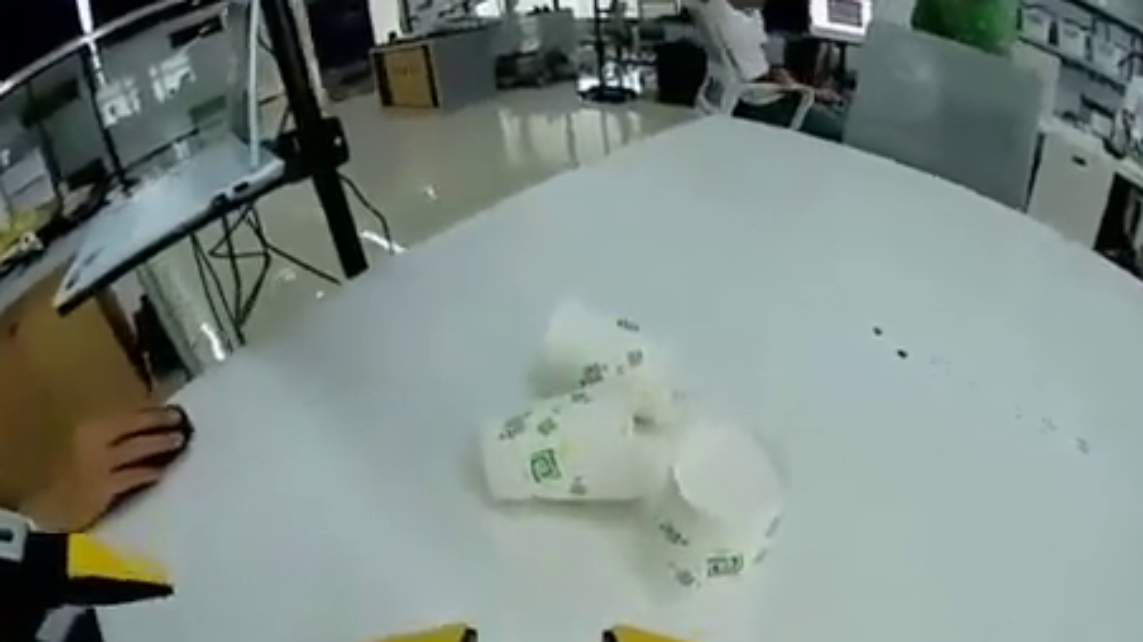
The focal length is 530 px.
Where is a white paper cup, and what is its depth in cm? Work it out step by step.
Pixel: (590, 350)
Opposite edges: (544, 339), (671, 381)
Size in pixels = sqrt((671 - 544)^2 + (381 - 339)^2) = 134 px
True size ≈ 8.6 cm
Depth = focal length * true size / size in pixels = 530 * 8.6 / 134 = 34.0 cm
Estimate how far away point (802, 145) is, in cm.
80.1
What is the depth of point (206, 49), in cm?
426.4
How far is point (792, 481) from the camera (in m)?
0.30
